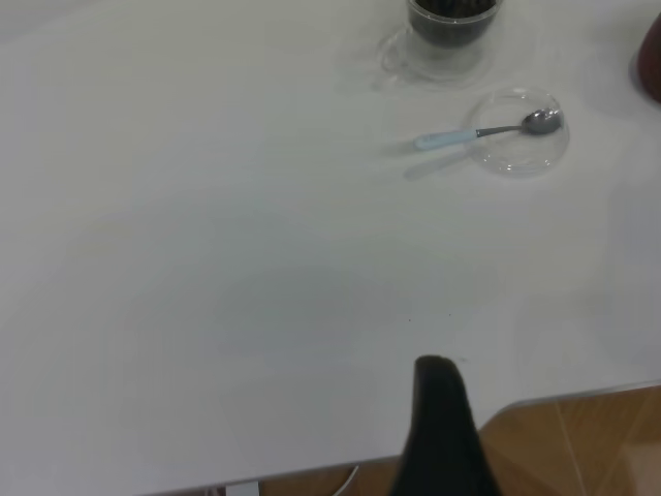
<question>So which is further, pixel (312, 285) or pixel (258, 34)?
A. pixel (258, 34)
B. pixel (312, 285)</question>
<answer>A</answer>
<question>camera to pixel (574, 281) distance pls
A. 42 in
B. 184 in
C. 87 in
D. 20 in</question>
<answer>D</answer>
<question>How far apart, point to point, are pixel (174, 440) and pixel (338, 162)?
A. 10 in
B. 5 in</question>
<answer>A</answer>
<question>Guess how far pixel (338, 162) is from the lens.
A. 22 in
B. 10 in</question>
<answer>A</answer>
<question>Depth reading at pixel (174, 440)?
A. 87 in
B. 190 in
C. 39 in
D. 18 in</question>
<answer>D</answer>
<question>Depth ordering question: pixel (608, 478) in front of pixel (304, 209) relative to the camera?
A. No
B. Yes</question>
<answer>A</answer>
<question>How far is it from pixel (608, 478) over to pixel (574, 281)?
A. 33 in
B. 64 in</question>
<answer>A</answer>
